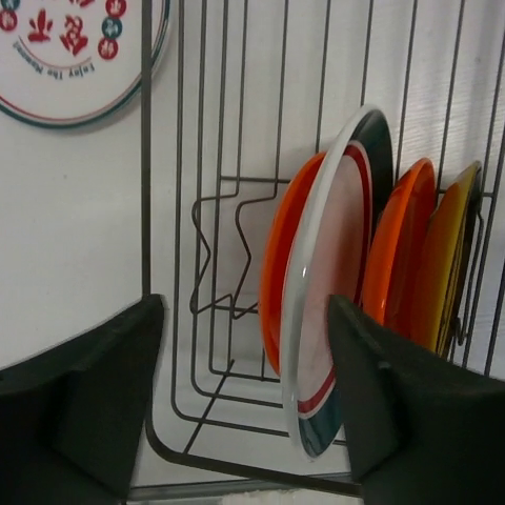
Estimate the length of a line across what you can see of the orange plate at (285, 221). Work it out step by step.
Actual span: about 10.0 cm
Opposite edges: (265, 348), (302, 167)
Apparent span = sqrt((302 - 265)^2 + (348 - 167)^2) = 185 px
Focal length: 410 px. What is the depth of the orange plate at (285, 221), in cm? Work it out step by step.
Depth = focal length * actual span / apparent span = 410 * 10.0 / 185 = 22.2 cm
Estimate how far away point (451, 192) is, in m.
0.212
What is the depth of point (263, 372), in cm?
37.4
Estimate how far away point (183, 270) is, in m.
0.369
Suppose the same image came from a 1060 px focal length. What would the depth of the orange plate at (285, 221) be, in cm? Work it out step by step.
Depth = focal length * actual span / apparent span = 1060 * 10.0 / 185 = 57.3 cm
